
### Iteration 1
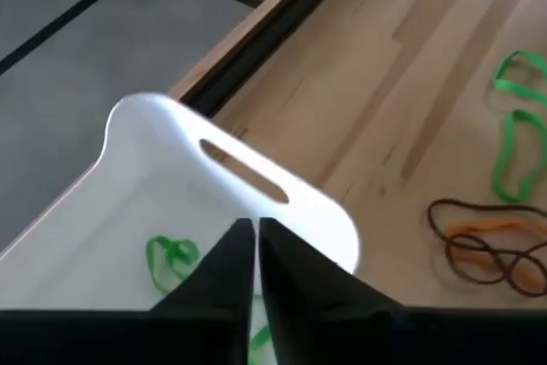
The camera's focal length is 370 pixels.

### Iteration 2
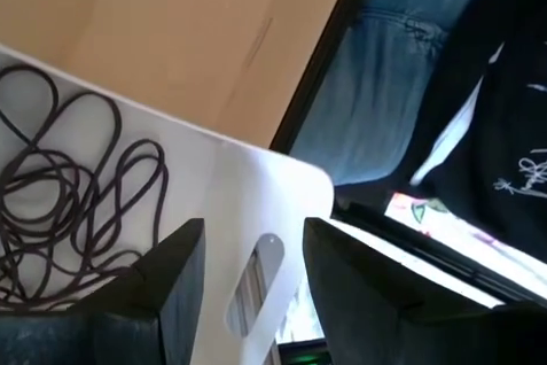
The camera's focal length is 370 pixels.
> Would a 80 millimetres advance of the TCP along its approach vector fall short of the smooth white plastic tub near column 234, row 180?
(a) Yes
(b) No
a
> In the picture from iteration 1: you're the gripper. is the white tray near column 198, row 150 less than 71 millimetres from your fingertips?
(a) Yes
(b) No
b
